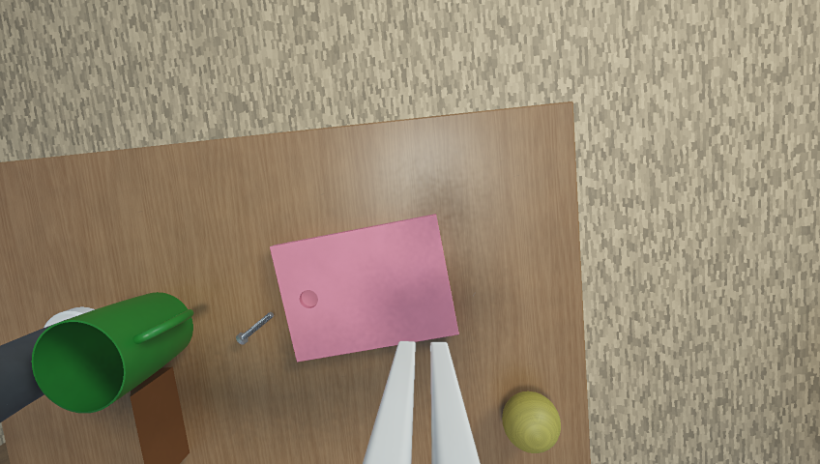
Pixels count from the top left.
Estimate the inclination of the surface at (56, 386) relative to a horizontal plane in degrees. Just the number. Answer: 90
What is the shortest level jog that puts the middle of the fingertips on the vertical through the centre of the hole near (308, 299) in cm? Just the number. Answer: 16.1
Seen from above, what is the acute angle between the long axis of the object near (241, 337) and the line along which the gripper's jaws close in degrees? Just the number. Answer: 40
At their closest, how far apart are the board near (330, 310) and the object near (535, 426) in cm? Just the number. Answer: 9.8
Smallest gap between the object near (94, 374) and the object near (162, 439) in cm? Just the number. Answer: 1.0
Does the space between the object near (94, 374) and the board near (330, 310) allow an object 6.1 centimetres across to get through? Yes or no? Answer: Yes
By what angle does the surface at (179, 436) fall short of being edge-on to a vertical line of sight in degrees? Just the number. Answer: 0
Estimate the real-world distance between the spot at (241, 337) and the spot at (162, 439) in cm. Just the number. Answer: 15.4
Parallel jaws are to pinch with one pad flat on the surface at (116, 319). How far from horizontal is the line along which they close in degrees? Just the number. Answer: 1
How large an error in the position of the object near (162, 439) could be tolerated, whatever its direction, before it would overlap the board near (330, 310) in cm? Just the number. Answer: 17.3
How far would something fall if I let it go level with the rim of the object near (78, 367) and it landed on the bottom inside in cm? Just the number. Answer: 12.1
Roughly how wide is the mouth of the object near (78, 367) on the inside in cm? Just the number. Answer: 9.4
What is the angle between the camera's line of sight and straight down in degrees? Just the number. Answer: 7
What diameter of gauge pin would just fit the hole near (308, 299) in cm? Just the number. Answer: 2.3
